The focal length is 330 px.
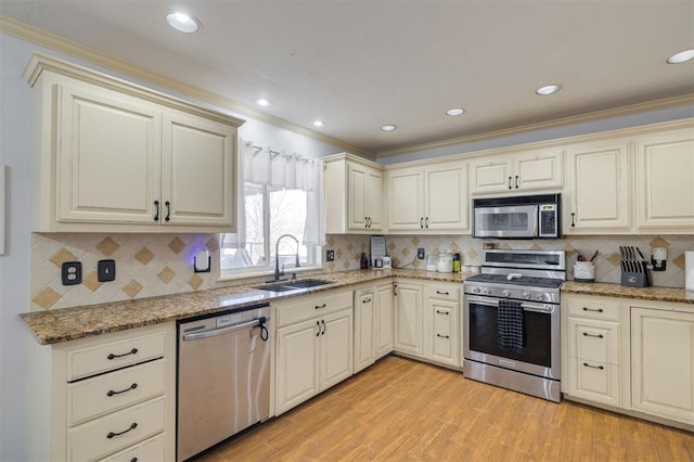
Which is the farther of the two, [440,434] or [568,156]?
[568,156]

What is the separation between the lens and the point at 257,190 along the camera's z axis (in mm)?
3080

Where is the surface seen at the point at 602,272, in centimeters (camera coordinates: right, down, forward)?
(238, 39, 308)

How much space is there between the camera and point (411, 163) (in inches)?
157

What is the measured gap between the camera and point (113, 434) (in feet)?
5.39

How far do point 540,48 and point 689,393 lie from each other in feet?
8.43

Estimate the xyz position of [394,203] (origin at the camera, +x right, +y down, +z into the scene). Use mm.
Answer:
(591, -347, 4145)

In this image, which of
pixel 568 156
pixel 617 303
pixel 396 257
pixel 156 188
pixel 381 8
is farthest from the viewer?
pixel 396 257

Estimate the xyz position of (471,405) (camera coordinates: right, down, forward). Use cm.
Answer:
(102, 143, 272)

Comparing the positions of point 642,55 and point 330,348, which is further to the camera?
point 330,348

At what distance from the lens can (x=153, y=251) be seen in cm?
237

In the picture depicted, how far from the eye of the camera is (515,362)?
294 centimetres

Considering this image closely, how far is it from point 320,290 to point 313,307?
0.15m

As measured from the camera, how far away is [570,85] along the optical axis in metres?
2.54

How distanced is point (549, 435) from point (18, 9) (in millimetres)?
4061

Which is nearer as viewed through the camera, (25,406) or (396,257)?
(25,406)

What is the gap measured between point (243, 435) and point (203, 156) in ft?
6.43

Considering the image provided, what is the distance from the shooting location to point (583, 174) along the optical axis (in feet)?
9.68

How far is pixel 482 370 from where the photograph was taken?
123 inches

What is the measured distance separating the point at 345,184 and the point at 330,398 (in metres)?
2.10

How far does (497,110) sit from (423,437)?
9.21 feet

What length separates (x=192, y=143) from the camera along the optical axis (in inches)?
89.5

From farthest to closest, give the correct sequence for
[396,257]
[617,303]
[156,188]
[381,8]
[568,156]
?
[396,257], [568,156], [617,303], [156,188], [381,8]
